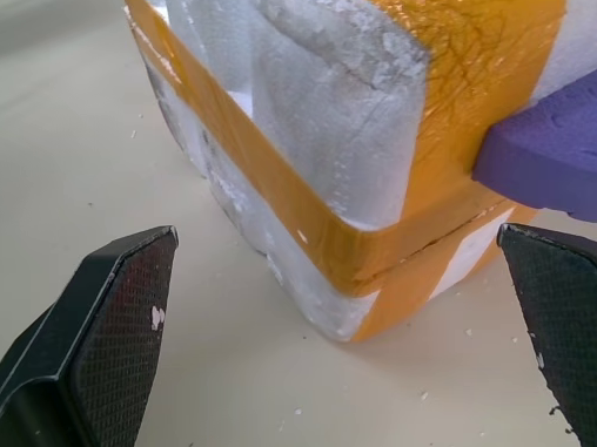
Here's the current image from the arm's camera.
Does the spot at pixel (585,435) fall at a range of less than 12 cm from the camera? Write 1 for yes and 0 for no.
1
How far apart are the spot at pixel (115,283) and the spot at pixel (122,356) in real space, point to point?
Just about 1.2 cm.
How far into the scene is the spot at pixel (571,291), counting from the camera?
I'd say 8.1 cm.
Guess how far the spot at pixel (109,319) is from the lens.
Maybe 6.7 cm.
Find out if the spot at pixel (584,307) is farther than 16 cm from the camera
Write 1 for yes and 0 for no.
0
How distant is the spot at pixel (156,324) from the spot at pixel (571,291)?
Best guess: 7.4 cm.
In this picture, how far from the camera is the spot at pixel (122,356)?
Maybe 7.1 cm.
